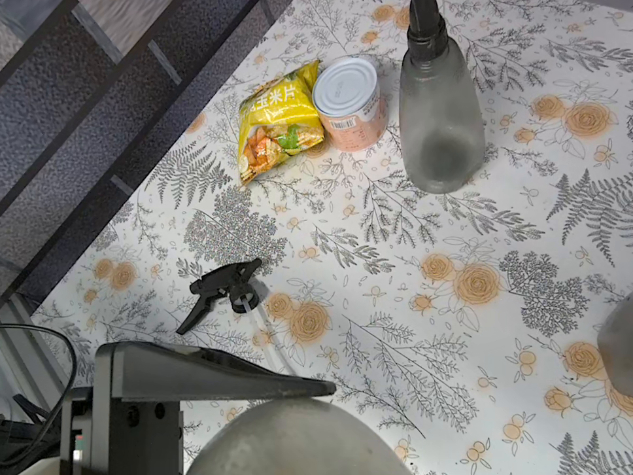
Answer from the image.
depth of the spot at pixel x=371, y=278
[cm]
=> About 46.2 centimetres from the camera.
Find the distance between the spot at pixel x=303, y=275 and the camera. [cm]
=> It's 49.0 centimetres away.
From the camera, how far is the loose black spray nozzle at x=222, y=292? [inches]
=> It's roughly 19.8 inches from the lens.
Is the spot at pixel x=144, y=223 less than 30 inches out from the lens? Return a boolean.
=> true
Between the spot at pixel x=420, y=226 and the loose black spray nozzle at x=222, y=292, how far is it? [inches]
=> Roughly 9.1 inches.
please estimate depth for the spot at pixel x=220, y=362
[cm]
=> Maybe 16.4 centimetres.
